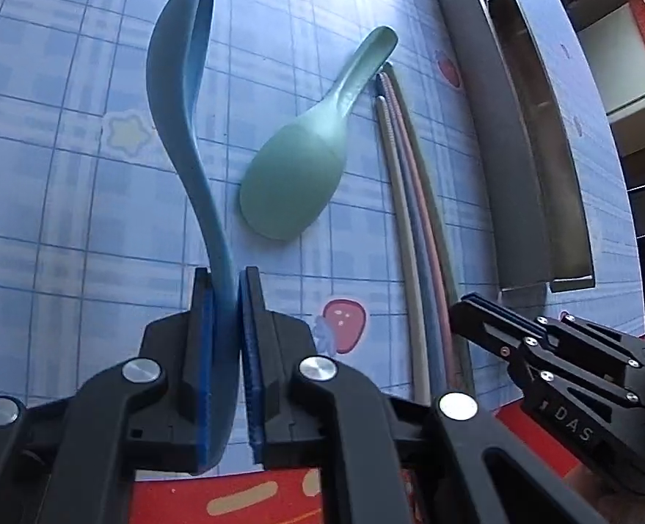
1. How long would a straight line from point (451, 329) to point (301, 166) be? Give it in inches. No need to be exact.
They're about 5 in apart.
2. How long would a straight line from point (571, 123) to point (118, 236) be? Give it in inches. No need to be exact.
They're about 20 in apart.
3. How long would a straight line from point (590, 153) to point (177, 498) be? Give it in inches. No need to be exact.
They're about 22 in apart.
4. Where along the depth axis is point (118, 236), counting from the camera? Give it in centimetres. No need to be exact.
Close to 14 cm.
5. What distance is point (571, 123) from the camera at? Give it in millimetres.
471 mm, roughly.
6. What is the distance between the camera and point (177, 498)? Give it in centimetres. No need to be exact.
Point (177, 498) sits about 14 cm away.
